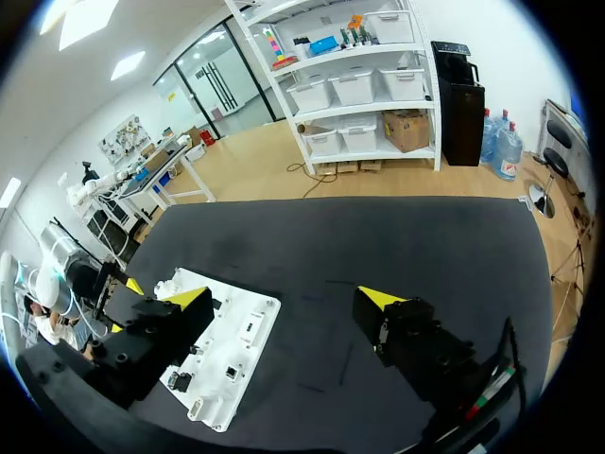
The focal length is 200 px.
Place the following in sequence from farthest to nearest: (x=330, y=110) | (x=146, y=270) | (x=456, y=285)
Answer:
(x=330, y=110)
(x=146, y=270)
(x=456, y=285)

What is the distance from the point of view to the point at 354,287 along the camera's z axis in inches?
10.28

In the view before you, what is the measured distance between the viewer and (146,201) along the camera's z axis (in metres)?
2.824

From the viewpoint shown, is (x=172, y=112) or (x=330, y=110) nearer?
(x=330, y=110)

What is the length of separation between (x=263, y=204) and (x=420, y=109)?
139.3 cm

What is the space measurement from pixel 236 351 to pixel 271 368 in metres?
0.062

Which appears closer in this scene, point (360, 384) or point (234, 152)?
point (360, 384)

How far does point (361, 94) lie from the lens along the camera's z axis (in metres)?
1.070

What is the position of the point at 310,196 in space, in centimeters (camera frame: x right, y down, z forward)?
(14.5, -19.8, 155.6)

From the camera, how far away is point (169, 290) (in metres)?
0.355

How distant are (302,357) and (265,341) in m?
0.061

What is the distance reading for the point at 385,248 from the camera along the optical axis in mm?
280

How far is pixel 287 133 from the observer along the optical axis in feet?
8.471

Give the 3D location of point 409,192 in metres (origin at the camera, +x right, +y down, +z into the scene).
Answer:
(0.809, -0.200, 1.196)

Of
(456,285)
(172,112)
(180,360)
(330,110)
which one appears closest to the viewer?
(180,360)

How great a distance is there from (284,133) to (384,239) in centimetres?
266.2

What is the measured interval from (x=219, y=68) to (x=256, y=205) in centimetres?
334.8

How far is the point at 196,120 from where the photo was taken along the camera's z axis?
3.297 meters

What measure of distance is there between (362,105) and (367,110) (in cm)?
4.6

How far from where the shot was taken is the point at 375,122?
125.0cm

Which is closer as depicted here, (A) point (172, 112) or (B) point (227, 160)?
(B) point (227, 160)

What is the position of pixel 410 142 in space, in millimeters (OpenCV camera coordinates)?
(858, -573, 1181)

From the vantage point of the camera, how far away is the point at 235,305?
30.7cm
